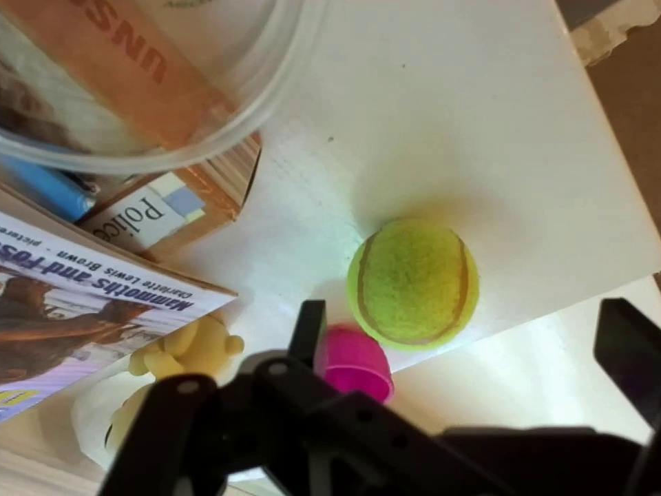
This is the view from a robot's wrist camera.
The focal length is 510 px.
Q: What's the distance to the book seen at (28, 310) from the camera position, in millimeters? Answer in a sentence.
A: The camera is separated from the book seen at (28, 310) by 222 mm.
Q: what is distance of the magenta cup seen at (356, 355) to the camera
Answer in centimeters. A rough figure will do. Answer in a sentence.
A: From the viewpoint of this photo, the magenta cup seen at (356, 355) is 30 cm away.
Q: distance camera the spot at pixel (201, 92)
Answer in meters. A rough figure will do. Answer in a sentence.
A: From the lens, the spot at pixel (201, 92) is about 0.20 m away.
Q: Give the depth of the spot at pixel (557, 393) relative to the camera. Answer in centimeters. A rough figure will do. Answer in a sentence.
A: The spot at pixel (557, 393) sits 77 cm from the camera.
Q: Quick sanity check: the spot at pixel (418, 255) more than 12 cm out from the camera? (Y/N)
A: Y
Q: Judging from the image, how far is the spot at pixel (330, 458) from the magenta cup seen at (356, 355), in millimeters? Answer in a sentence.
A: distance from the spot at pixel (330, 458) to the magenta cup seen at (356, 355) is roughly 212 mm
